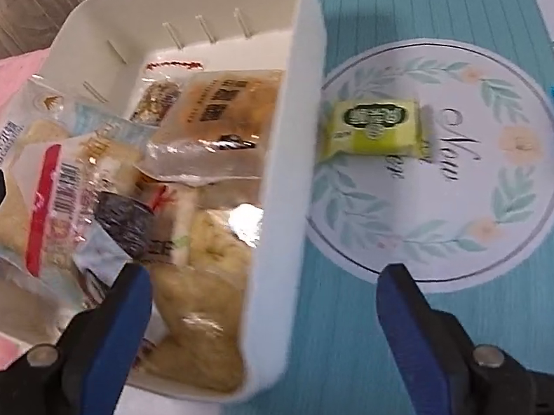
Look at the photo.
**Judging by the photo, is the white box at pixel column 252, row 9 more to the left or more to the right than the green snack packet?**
left

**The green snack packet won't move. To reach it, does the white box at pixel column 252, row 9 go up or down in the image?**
down

